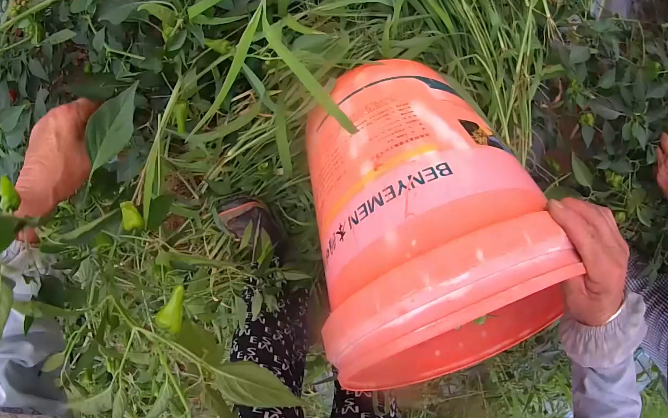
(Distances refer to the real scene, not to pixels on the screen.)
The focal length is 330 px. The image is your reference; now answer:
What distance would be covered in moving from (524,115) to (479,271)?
337 mm

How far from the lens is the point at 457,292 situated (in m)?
0.21

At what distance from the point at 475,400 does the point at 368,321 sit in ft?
2.91

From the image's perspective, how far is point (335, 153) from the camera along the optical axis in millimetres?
377

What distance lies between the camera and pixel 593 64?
1.186 feet

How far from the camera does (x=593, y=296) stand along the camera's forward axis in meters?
0.20

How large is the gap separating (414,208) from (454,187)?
0.04 metres

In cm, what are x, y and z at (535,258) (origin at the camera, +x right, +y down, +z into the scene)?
(14.7, 3.7, 20.8)

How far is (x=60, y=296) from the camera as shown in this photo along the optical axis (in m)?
0.19

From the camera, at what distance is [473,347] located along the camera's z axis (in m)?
0.44

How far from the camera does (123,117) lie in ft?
0.79

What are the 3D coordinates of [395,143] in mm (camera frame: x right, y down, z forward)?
(61, -65, 321)

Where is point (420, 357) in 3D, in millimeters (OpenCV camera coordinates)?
(129, 219, 443)

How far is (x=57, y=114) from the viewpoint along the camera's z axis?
7.89 inches

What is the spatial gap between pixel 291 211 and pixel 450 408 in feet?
2.57

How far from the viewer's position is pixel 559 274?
0.20 meters
